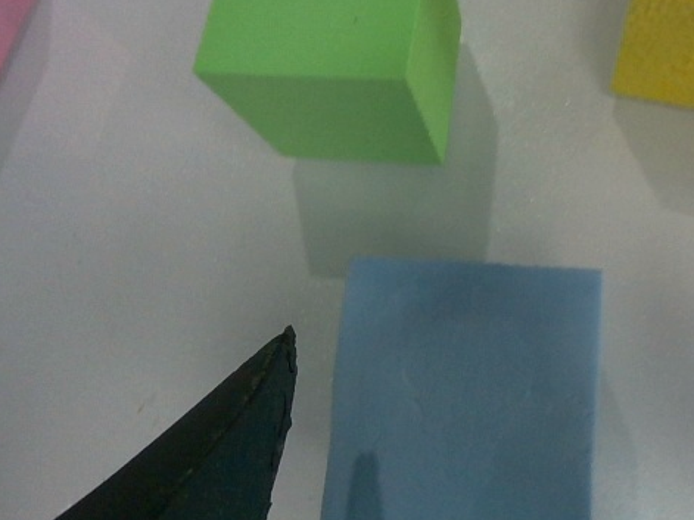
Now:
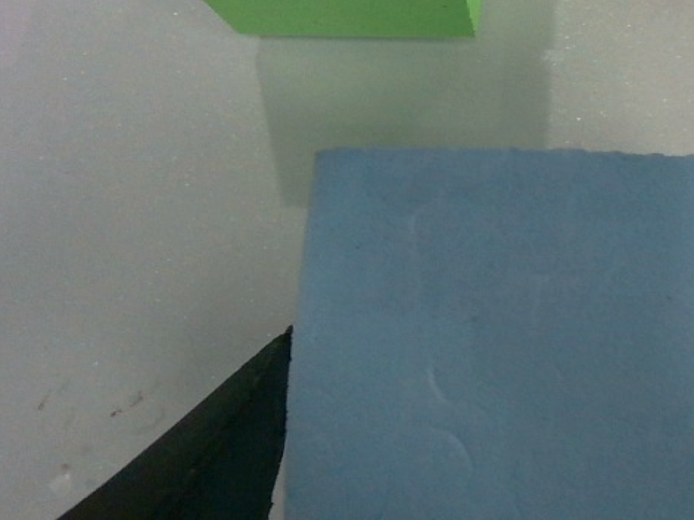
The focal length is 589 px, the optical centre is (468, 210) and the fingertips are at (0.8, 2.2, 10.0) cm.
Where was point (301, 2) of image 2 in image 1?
[328, 144]
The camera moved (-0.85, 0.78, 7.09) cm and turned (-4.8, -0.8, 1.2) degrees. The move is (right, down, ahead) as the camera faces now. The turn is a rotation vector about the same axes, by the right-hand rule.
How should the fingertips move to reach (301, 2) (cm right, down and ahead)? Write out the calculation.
Same point in image 1: (328, 144)
Lens distortion: small
Corrected for the turn = (328, 144) rotated by (4.8, 0.8, -1.2) degrees = (333, 97)
Shift in y = 97 − 2 = 95 px
Pixels from centre = 97 − 210 = -113 px
Depth = (focal length × move down − pixels from centre × move ahead) / shift = (589 × 0.78 − (-113) × 7.09) / 95 = (459.42 − (-801.17)) / 95 = 1260.59 / 95 = 13.3 cm
Right of the camera = (x − centre x) × depth / focal length = (301 − 468) × 13.3 / 589 = -3.8 cm
Down from the camera = (y − centre y) × depth / focal length = (2 − 210) × 13.3 / 589 = -4.7 cm
Offset = (right, down, depth) − fingertips = (-3.8, -4.7, 13.3) − (0.8, 2.2, 10.0) = (-4.6, -6.9, 3.3) cm
Between the fingers? no
